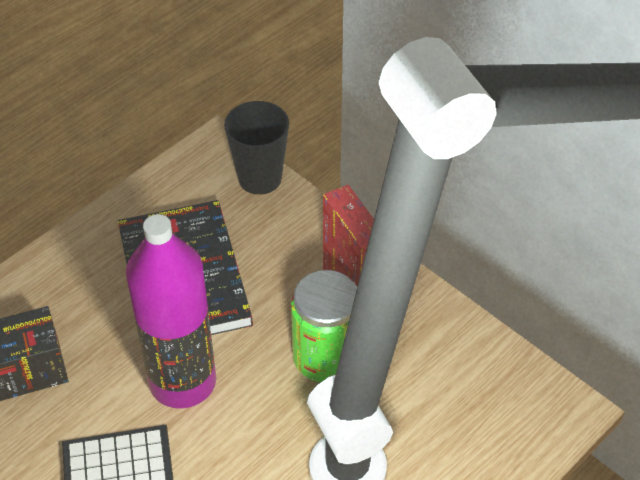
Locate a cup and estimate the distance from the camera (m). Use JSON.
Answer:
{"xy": [257, 129], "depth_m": 1.755}

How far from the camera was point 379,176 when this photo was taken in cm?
220.1

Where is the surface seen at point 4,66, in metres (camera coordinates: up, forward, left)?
(0.418, 2.893, 0.760)

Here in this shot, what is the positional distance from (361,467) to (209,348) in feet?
0.786

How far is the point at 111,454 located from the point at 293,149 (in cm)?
134.6

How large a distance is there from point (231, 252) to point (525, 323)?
2.249 ft

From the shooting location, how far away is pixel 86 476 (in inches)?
57.26

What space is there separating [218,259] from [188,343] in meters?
0.249

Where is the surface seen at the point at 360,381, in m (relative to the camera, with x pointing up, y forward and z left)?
(-0.150, 1.270, -0.043)

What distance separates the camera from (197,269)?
4.492 feet

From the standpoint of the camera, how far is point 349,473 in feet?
4.626

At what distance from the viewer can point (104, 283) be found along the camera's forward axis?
1659mm

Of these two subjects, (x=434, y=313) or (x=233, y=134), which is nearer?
(x=434, y=313)

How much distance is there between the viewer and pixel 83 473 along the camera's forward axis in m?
1.454

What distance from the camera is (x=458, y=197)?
6.747 ft

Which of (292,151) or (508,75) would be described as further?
(292,151)

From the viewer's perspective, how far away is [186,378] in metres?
1.481

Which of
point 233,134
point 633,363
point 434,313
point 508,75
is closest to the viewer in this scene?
point 508,75

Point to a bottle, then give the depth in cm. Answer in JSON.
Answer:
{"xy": [171, 316], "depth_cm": 137.8}
